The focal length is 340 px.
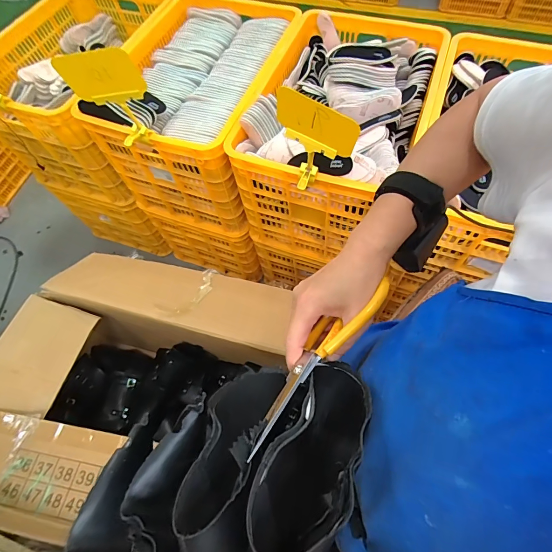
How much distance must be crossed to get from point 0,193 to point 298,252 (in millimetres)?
1555

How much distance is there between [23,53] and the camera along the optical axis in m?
1.204

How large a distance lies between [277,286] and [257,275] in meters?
0.661

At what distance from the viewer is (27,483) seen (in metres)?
0.594

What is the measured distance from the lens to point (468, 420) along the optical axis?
16.8cm

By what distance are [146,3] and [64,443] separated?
4.302ft

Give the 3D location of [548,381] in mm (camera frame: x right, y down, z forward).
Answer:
(114, 44, 139)

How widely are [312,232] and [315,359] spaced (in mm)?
667

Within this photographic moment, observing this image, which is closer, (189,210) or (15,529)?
(15,529)

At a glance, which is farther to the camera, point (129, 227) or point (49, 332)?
point (129, 227)

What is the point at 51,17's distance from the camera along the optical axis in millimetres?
1170

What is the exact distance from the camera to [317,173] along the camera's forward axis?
2.248 feet

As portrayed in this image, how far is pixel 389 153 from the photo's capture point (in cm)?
74.0

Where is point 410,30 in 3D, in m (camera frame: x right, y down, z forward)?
(0.371, -0.675, 0.898)

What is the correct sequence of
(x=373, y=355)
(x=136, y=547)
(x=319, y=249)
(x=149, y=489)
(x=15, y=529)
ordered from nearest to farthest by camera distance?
(x=136, y=547), (x=149, y=489), (x=373, y=355), (x=15, y=529), (x=319, y=249)

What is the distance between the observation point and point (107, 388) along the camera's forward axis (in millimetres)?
889

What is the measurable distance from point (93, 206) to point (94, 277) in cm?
65.2

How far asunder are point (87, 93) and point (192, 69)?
40.5 cm

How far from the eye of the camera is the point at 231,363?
0.879 meters

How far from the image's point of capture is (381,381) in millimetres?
274

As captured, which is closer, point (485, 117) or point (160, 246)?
point (485, 117)

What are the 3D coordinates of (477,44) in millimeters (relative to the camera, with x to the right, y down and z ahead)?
(543, -623, 874)

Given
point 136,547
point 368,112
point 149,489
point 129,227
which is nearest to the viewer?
point 136,547
